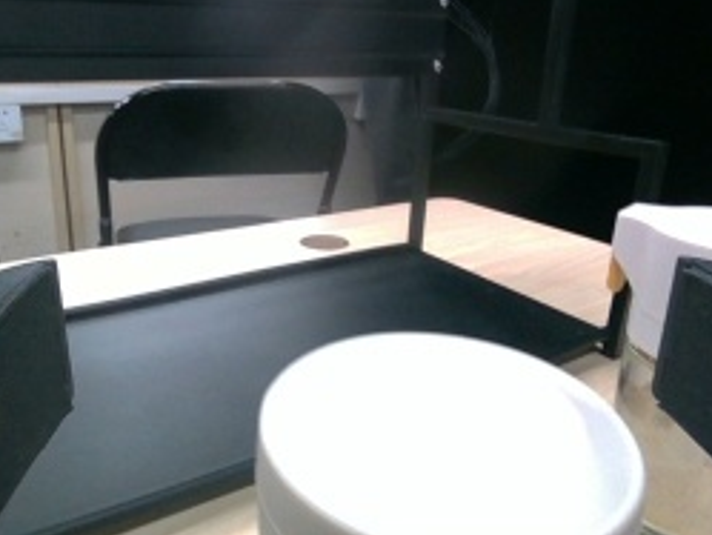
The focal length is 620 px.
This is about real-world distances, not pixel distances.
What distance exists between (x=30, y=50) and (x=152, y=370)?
0.19m

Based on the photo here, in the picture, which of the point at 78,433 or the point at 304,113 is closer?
the point at 78,433

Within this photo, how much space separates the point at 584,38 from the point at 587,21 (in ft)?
0.12

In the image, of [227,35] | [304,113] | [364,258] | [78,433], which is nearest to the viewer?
[78,433]

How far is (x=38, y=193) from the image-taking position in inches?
58.38

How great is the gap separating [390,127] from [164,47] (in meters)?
1.39

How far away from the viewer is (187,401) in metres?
0.32

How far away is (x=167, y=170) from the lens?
3.575 feet

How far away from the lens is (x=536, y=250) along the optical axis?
62.4 centimetres

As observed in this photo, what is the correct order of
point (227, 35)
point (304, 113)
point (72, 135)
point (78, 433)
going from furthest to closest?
1. point (72, 135)
2. point (304, 113)
3. point (227, 35)
4. point (78, 433)

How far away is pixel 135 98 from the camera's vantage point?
98.2 centimetres

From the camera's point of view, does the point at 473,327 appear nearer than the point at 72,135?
Yes

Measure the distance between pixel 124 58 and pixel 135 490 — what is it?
0.757ft

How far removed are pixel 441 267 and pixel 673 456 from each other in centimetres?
28.9

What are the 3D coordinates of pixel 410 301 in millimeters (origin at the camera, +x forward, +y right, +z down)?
(460, 38, 25)

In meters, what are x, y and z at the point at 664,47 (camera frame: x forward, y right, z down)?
(1.256, 0.602, -0.433)

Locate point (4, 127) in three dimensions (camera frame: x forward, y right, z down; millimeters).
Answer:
(1382, -831, -330)

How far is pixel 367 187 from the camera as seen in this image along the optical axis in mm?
2044

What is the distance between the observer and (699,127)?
123.0 cm

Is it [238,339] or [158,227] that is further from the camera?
[158,227]

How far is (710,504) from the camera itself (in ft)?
0.82

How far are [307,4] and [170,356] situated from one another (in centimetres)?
23.6

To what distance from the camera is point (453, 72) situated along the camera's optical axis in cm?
170.6
